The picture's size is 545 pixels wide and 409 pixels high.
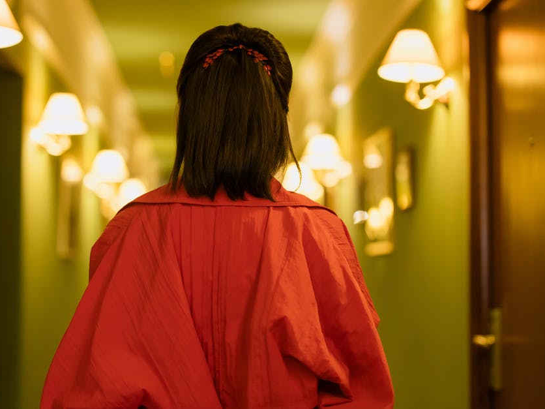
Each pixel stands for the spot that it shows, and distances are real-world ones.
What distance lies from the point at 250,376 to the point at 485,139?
267 centimetres

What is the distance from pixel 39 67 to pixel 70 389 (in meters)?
4.79

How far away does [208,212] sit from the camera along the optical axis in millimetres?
1263

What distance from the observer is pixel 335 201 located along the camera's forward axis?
25.9 ft

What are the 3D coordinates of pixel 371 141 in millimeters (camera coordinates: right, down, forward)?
(660, -416, 5836)

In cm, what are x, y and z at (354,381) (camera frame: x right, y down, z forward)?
(12, 25, 124)

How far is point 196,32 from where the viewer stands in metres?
8.31

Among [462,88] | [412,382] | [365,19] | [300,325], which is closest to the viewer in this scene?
[300,325]

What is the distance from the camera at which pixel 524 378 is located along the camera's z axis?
3.24 meters

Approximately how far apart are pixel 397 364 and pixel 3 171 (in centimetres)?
261

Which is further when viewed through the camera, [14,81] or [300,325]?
[14,81]

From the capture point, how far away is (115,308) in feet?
3.94

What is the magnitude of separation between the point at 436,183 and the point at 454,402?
1036mm

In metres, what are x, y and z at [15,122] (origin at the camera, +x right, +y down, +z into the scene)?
(-1.53, -0.49, 5.11)

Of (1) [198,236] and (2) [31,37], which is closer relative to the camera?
(1) [198,236]

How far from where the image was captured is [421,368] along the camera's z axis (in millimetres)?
4599

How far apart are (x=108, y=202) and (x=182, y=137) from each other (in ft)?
28.8

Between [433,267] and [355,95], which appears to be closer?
[433,267]

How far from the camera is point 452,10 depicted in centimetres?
396

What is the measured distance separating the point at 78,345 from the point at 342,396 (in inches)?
14.8

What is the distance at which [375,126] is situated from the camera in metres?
5.78

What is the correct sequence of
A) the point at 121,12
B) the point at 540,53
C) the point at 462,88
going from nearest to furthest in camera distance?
1. the point at 540,53
2. the point at 462,88
3. the point at 121,12

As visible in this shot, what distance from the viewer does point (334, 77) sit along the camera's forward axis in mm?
7794
